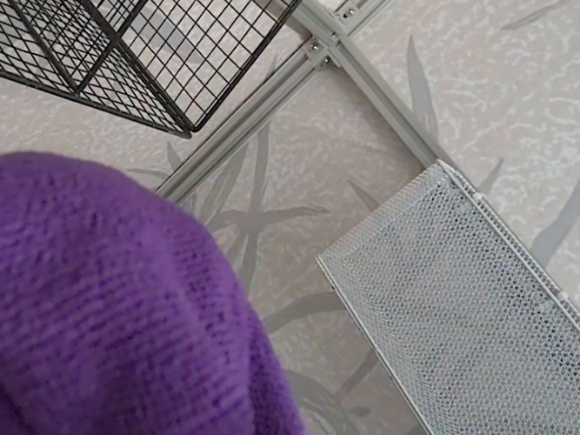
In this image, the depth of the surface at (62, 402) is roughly 7 cm.
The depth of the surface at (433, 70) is 82 cm.
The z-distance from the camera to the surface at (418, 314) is 77 cm.
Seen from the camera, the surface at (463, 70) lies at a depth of 80 cm.
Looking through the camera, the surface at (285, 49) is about 84 cm away.
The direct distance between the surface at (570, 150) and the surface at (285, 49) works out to 36 cm.
